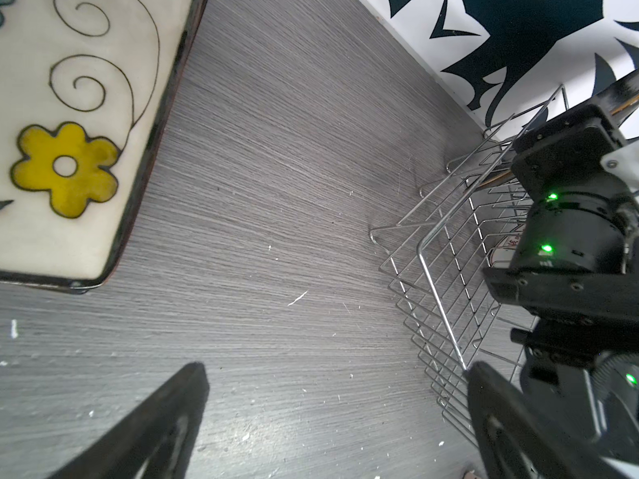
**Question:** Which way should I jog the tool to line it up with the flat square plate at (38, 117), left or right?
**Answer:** Left, I think.

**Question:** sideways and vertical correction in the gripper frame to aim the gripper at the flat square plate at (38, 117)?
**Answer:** It's 6.5 inches to the left and 2.7 inches up in the gripper's frame.

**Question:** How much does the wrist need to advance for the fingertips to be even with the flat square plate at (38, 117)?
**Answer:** Approximately 4.1 inches.

